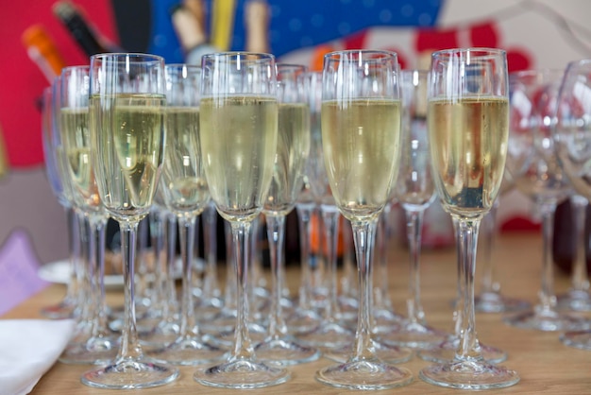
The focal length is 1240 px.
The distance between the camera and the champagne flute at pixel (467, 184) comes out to 819 mm.
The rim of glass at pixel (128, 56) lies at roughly 810 mm from the camera.
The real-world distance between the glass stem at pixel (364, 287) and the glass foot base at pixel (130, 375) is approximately 167 mm.
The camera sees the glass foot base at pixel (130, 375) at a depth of 820 mm.
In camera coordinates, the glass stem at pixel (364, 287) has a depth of 833 mm.
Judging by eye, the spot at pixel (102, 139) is 810 mm from the camera.
